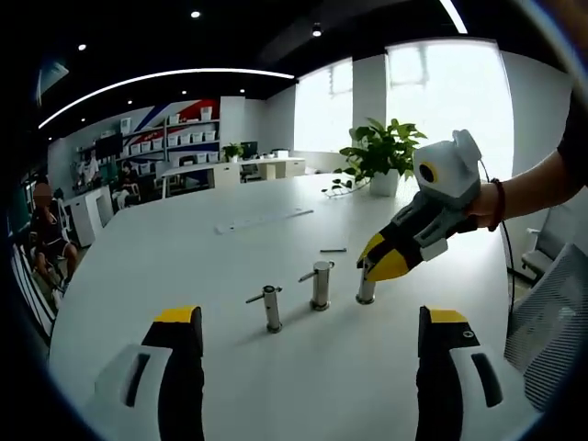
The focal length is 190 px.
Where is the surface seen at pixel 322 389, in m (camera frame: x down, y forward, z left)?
(0.153, 0.131, -0.015)

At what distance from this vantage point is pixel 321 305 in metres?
0.23

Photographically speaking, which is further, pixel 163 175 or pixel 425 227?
pixel 163 175

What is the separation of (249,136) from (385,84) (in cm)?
392.3

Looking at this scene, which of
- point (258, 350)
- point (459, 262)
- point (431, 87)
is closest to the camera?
point (258, 350)

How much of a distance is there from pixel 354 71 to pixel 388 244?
10.964ft

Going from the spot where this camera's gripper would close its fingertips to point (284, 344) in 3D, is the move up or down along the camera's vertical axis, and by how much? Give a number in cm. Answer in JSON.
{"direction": "down", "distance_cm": 7.3}

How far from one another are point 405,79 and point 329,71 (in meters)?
1.70

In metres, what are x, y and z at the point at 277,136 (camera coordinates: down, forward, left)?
(-2.272, 4.677, 0.749)

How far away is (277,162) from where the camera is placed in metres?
3.36

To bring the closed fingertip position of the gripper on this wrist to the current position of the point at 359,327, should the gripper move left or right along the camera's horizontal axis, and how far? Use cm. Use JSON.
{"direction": "right", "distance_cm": 6.1}

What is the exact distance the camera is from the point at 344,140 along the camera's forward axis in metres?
3.08

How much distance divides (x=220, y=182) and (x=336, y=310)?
2792 millimetres

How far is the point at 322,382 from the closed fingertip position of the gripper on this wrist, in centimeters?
9.5

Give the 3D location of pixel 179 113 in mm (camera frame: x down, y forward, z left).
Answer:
(-2876, 3679, 3289)

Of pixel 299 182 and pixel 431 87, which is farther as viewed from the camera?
pixel 431 87

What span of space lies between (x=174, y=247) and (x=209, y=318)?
0.800 ft

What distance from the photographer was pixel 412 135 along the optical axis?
0.68 meters

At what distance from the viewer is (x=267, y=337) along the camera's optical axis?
0.19 m

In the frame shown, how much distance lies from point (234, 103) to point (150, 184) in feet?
10.02

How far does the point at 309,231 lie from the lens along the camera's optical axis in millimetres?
465

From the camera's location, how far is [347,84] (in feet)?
8.77

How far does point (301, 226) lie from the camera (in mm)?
487

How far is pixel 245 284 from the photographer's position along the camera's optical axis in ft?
0.91

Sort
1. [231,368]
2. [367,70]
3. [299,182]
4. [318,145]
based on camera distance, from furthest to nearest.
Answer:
[318,145] > [367,70] > [299,182] > [231,368]

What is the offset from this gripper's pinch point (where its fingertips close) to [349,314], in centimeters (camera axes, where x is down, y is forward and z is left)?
(5.7, 10.9, -5.2)

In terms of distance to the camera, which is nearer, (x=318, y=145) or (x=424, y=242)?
(x=424, y=242)
